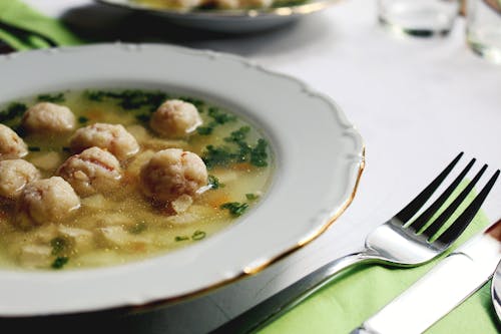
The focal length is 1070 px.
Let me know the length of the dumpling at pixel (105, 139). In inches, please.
1.1 inches

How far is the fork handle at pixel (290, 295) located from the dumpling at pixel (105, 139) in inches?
4.6 inches

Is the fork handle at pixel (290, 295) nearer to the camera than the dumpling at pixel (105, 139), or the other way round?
the fork handle

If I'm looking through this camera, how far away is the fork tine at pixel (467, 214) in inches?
17.3 inches

